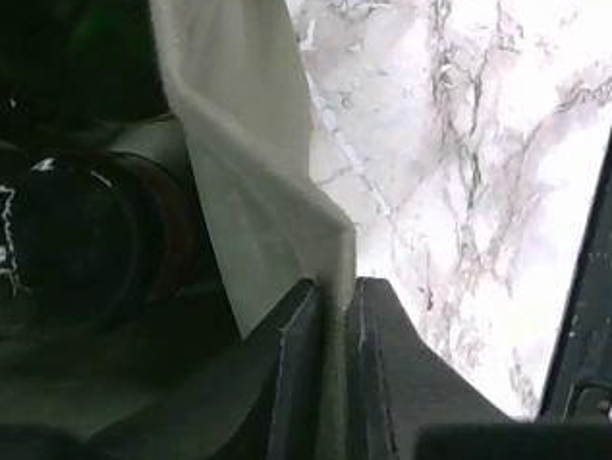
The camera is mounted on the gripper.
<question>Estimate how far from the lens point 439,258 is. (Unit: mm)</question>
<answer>415</answer>
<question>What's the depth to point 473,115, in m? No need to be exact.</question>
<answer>0.41</answer>
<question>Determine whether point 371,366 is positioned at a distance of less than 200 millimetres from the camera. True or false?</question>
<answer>True.</answer>
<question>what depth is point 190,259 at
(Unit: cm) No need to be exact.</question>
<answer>28</answer>
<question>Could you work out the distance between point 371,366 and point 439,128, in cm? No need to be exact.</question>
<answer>33</answer>
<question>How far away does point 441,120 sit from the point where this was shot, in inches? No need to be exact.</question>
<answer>16</answer>
